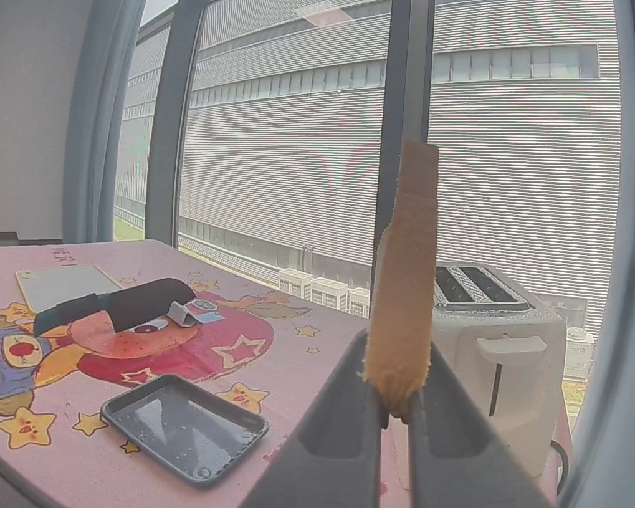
Which one is more in the foreground, pixel x=346, y=83 or pixel x=100, y=149? Use a full sentence.

Depth-wise, of pixel x=346, y=83 and pixel x=100, y=149, the nearer is pixel x=346, y=83.

Estimate the distance from the camera to pixel x=113, y=126. (in mm) Use a full sentence.

Pixel x=113, y=126 is at a depth of 1991 mm.

how much further back is pixel x=155, y=219 compared to pixel x=577, y=6
(in mm) Use a full sentence.

Pixel x=155, y=219 is farther from the camera than pixel x=577, y=6 by 1332 mm.

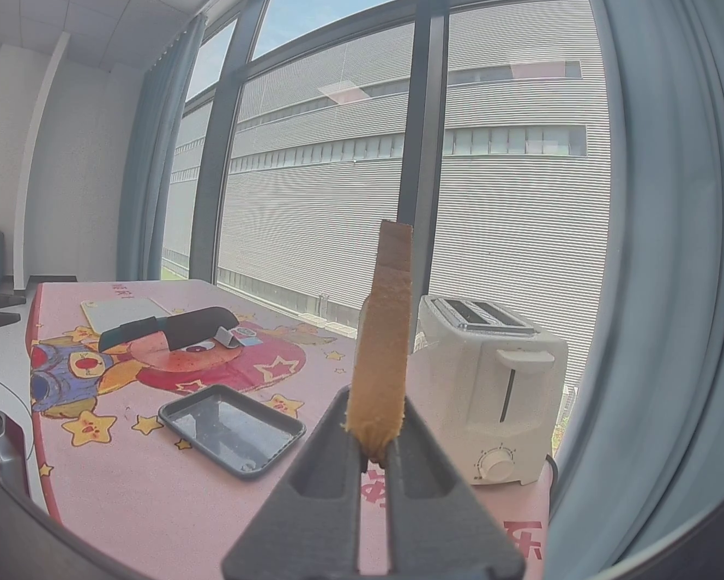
Which one is more in the foreground, pixel x=604, y=333 or pixel x=430, y=171? Use a full sentence.

Depth-wise, of pixel x=604, y=333 and pixel x=430, y=171, the nearer is pixel x=604, y=333.

Estimate the distance from the camera to pixel x=387, y=256. (in mm) Use a full sentence.

Pixel x=387, y=256 is at a depth of 91 mm.

how much further back is pixel x=435, y=84 compared to pixel x=156, y=371
(in mm) Use a full sentence.

Pixel x=435, y=84 is farther from the camera than pixel x=156, y=371 by 392 mm.

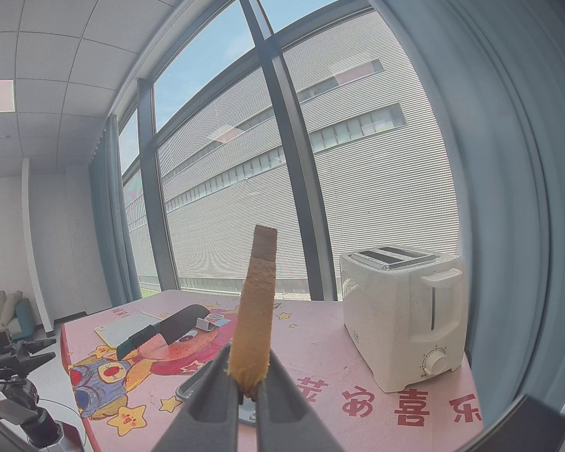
Which one is more in the foreground, pixel x=192, y=115 or pixel x=82, y=130? Use a full sentence.

Depth-wise, of pixel x=192, y=115 and pixel x=82, y=130, the nearer is pixel x=192, y=115.

Estimate the distance from the camera to pixel x=162, y=66. (in mm) Use a full sentence.

Pixel x=162, y=66 is at a depth of 1470 mm.

how much further back is pixel x=241, y=130 compared to pixel x=292, y=358
(in mm) Use a full sentence.

Pixel x=241, y=130 is farther from the camera than pixel x=292, y=358 by 779 mm.

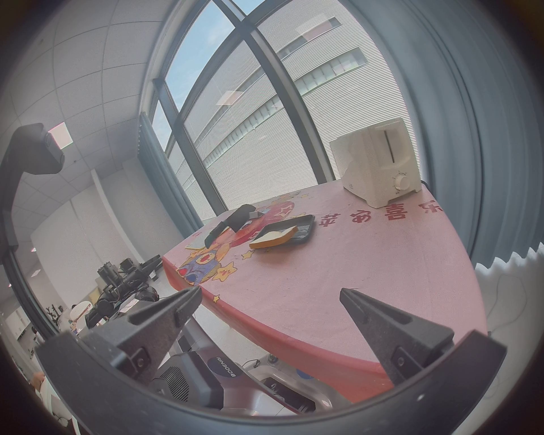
Which one is more in the foreground, pixel x=403, y=228 or pixel x=313, y=85? Use a full sentence.

Depth-wise, of pixel x=403, y=228 and pixel x=313, y=85, the nearer is pixel x=403, y=228.

Estimate the distance from the camera to pixel x=244, y=106. (in mm) Use a full sentence.

Pixel x=244, y=106 is at a depth of 980 mm.

how much further back is pixel x=185, y=162 compared to pixel x=288, y=179
(in mm) Use a full sentence.

Pixel x=185, y=162 is farther from the camera than pixel x=288, y=179 by 739 mm.

